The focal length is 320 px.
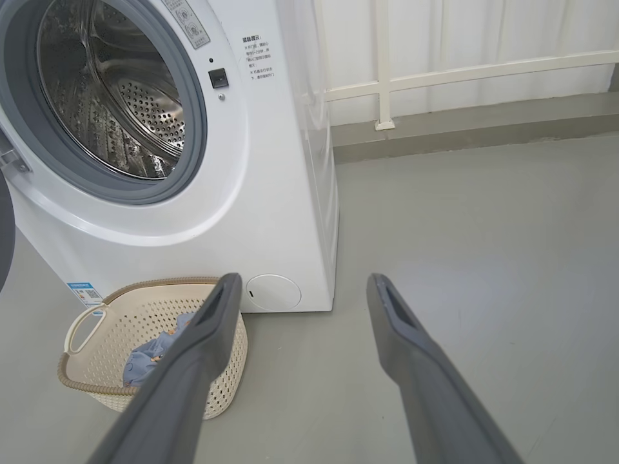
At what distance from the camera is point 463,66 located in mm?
1106

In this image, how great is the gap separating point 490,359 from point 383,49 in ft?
3.195

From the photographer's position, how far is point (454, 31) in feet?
3.426

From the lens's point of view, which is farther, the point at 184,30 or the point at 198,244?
the point at 198,244

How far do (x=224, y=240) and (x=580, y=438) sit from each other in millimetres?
546

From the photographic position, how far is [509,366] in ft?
1.589

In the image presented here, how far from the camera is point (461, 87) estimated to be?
1.194 metres

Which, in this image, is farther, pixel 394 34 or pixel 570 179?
pixel 394 34

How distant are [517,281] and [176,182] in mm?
630

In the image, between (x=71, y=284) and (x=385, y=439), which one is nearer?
(x=385, y=439)

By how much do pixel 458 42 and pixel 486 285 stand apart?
0.867 m

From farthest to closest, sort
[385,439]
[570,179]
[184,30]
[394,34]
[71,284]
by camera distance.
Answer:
[394,34] → [570,179] → [71,284] → [385,439] → [184,30]

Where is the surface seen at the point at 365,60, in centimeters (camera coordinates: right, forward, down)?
(19.6, 111.0, -59.4)

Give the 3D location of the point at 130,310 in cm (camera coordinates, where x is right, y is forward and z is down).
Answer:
(-34.0, 59.1, 15.0)

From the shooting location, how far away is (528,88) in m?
1.168

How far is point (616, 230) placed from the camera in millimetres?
680

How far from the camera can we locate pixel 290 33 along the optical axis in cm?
36.4

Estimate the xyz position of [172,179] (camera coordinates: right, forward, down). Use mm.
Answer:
(-207, 476, -79)

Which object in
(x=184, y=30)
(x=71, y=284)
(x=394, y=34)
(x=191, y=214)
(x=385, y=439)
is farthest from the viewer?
(x=394, y=34)

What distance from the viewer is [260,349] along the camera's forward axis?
57.9 centimetres

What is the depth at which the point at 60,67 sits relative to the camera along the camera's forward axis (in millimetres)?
488

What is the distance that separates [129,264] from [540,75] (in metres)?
1.417

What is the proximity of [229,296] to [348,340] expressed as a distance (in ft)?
1.709
